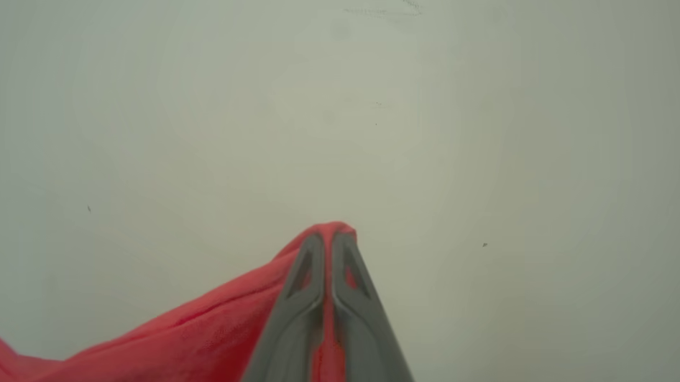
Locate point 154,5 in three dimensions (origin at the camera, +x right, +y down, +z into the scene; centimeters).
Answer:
(-23.5, -23.5, 47.1)

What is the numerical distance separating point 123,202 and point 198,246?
0.124 meters

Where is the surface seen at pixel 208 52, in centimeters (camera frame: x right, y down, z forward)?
(-17.0, -17.8, 47.9)

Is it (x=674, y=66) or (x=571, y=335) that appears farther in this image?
(x=571, y=335)

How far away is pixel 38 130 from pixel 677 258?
956mm

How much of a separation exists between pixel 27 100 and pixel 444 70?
0.569 meters

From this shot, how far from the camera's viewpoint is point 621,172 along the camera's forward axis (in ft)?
1.597

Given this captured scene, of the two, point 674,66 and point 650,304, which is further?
point 650,304

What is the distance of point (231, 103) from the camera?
488mm

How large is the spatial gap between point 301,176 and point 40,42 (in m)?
0.390

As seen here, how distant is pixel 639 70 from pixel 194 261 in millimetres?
653

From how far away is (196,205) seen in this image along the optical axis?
0.511 m

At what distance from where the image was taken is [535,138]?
48.3cm

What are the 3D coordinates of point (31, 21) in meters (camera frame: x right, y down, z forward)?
(-0.407, -0.225, 0.476)

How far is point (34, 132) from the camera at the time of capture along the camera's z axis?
50.2 centimetres

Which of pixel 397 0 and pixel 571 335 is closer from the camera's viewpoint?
pixel 397 0

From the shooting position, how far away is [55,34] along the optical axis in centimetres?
47.8

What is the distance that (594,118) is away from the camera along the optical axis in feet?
1.546

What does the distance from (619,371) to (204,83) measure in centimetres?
78.1

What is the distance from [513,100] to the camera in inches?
18.48

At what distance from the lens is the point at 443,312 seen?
1.724 ft
